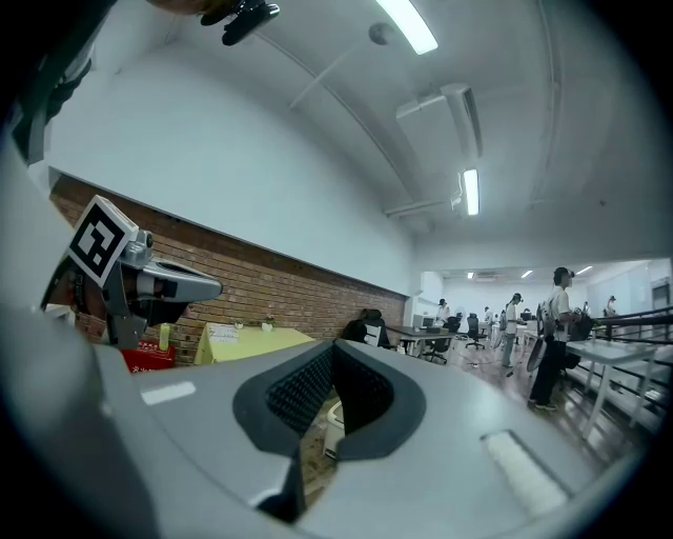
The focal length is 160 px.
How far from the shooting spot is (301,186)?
1476 mm

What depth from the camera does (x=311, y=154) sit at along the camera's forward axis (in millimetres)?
1564

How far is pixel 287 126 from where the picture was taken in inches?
51.76

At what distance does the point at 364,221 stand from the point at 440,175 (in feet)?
5.210

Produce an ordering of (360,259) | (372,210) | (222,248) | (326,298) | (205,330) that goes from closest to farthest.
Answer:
(205,330), (222,248), (326,298), (360,259), (372,210)

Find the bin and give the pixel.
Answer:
(332, 419)

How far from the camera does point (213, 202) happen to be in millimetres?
915

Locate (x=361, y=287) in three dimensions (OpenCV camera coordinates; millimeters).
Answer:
(358, 360, 2380)

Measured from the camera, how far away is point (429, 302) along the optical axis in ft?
17.113

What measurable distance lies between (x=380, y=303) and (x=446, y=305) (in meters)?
2.745

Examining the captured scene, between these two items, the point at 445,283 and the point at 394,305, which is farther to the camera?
the point at 445,283

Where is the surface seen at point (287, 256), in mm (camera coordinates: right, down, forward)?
(-448, -71, 1382)

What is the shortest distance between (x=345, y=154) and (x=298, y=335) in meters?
2.346

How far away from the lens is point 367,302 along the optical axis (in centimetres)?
249.6

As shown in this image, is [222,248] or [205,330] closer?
[205,330]

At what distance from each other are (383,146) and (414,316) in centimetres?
300.0

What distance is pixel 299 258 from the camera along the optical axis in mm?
1451

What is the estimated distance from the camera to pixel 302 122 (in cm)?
144.5
